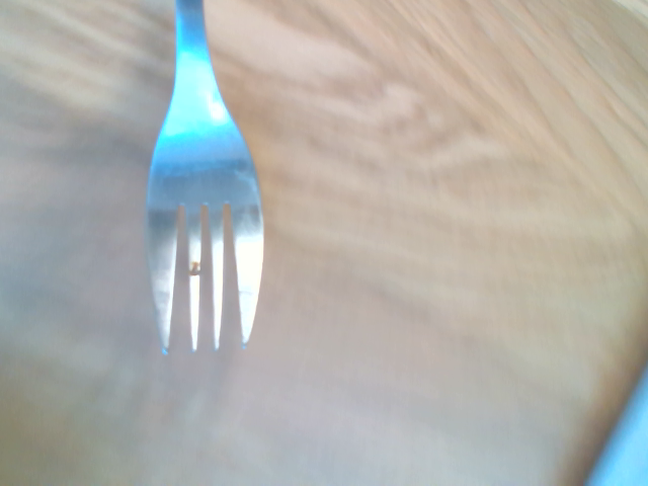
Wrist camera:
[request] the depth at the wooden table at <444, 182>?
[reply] 6.9 inches
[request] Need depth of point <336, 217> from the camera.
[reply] 6.8 inches
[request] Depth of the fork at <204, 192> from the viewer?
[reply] 6.5 inches
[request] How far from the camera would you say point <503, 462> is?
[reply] 7.0 inches
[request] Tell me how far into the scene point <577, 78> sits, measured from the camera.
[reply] 7.0 inches
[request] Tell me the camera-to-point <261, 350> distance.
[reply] 6.7 inches
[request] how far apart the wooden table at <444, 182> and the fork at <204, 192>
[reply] 2.7 inches
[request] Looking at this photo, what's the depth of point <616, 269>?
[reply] 7.1 inches
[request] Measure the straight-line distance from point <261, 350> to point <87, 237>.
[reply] 2.2 inches
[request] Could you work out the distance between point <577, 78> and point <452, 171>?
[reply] 1.8 inches
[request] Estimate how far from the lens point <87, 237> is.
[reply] 6.5 inches
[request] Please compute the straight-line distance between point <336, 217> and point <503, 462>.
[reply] 3.4 inches
